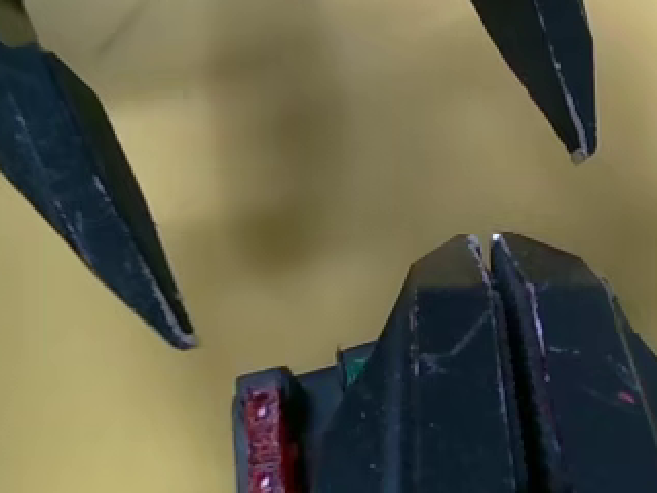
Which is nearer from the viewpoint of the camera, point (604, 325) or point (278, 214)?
point (604, 325)

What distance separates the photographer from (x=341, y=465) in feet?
0.214

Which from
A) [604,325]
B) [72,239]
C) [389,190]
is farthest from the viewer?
[389,190]

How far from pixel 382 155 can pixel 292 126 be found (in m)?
0.023

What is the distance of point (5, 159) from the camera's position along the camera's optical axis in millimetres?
130

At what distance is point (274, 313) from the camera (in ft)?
0.523

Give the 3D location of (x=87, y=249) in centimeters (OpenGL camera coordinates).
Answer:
(-3.6, 0.0, -12.7)

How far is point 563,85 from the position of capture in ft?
0.421

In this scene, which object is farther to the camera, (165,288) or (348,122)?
(348,122)

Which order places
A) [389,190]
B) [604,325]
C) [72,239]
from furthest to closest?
1. [389,190]
2. [72,239]
3. [604,325]

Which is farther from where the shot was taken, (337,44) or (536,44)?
(337,44)

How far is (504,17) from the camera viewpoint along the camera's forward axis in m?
0.142

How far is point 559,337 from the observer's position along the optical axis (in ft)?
0.231

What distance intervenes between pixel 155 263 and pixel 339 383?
0.113 feet

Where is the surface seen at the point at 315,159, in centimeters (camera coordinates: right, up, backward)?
(-0.3, 1.9, -17.5)

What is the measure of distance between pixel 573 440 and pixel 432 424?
0.011m

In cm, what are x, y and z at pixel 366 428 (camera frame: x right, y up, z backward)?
(0.3, -1.5, -6.7)

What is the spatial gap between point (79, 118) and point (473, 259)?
0.074 metres

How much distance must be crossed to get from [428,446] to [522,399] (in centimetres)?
1.2

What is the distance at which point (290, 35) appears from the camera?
0.641 ft

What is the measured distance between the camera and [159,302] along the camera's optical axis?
12.8 cm

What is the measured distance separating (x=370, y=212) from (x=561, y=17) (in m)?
0.056

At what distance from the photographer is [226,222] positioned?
0.173m
